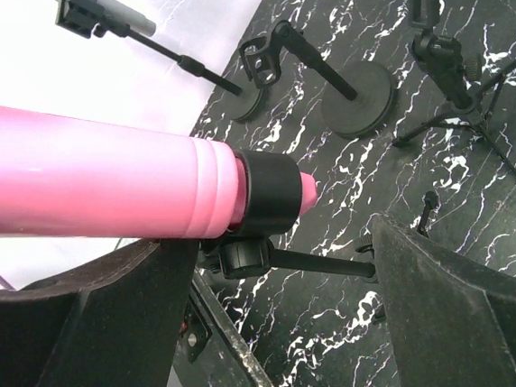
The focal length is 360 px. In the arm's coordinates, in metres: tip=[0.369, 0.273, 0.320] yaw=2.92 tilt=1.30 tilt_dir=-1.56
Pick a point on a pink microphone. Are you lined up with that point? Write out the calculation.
Pink microphone: at (78, 179)
Going straight down, the gripper lands at: (285, 221)
Gap right in the image ≈ 0.007 m, after correcting for the viewing angle (in raw pixels, the point is left of the landing spot)
Gap up in the image ≈ -0.007 m, after correcting for the viewing angle (in raw pixels, the point is above the landing spot)
Image right, in the arm's axes = (cos(yaw), sin(yaw)) = (cos(2.92), sin(2.92)) = (-0.976, 0.220)
Image up, in the arm's axes = (-sin(yaw), cos(yaw)) = (-0.220, -0.976)
Move = gap right × image right + gap up × image up = 0.007 × (-0.976, 0.220) + (-0.007) × (-0.220, -0.976) = (-0.005, 0.008) m
Target = tip + move = (0.369, 0.273) + (-0.005, 0.008) = (0.364, 0.281) m
Distance to move = √((-0.005)² + 0.008²) = 0.009 m
Lined up (within 0.02 m)? 0.009 < 0.02, so yes
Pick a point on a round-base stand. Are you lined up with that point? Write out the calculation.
Round-base stand: at (354, 118)
Going straight down, the gripper lands at: (285, 221)
Gap right in the image ≈ -0.113 m, after correcting for the viewing angle (in raw pixels, the point is right of the landing spot)
Gap up in the image ≈ 0.209 m
Image right, in the arm's axes = (cos(yaw), sin(yaw)) = (cos(2.92), sin(2.92)) = (-0.976, 0.220)
Image up, in the arm's axes = (-sin(yaw), cos(yaw)) = (-0.220, -0.976)
Move = gap right × image right + gap up × image up = -0.113 × (-0.976, 0.220) + 0.209 × (-0.220, -0.976) = (0.064, -0.229) m
Target = tip + move = (0.369, 0.273) + (0.064, -0.229) = (0.433, 0.044) m
Distance to move = √(0.064² + (-0.229)²) = 0.238 m
Lined up (within 0.02 m)? 0.238 ≥ 0.02, so no
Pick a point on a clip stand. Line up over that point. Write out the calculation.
Clip stand: at (357, 96)
Going straight down, the gripper lands at: (285, 221)
Gap right in the image ≈ -0.103 m, after correcting for the viewing angle (in raw pixels, the point is right of the landing spot)
Gap up in the image ≈ 0.241 m
Image right, in the arm's axes = (cos(yaw), sin(yaw)) = (cos(2.92), sin(2.92)) = (-0.976, 0.220)
Image up, in the arm's axes = (-sin(yaw), cos(yaw)) = (-0.220, -0.976)
Move = gap right × image right + gap up × image up = -0.103 × (-0.976, 0.220) + 0.241 × (-0.220, -0.976) = (0.048, -0.258) m
Target = tip + move = (0.369, 0.273) + (0.048, -0.258) = (0.417, 0.015) m
Distance to move = √(0.048² + (-0.258)²) = 0.262 m
Already lined up (within 0.02 m)? 0.262 ≥ 0.02, so no
